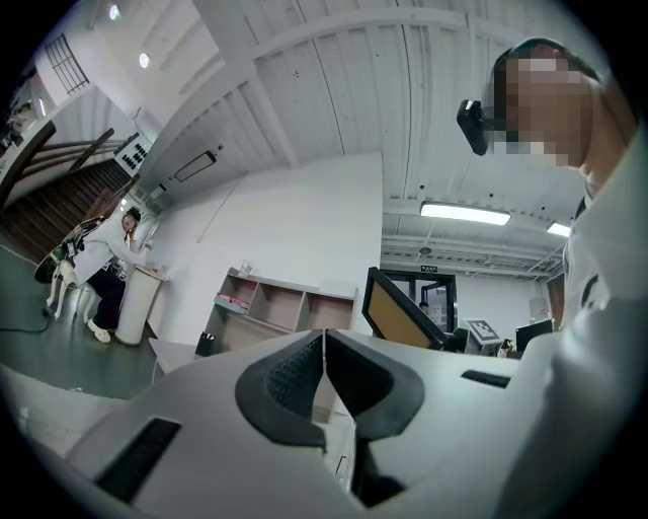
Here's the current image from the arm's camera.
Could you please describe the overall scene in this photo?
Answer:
This is a wide, fisheye view of a bright indoor workspace with white walls and a high white ceiling. Dark gripper jaws reach over a pale tabletop in the foreground, and a person wearing a head-mounted device is close by on the right. Another person is seated on the left, and an open wooden compartment unit stands near the wall.
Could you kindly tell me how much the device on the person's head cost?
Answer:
I'm afraid the photo can't show what the device cost.
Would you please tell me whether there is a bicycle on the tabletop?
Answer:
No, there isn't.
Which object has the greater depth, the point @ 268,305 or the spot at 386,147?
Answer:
the spot at 386,147
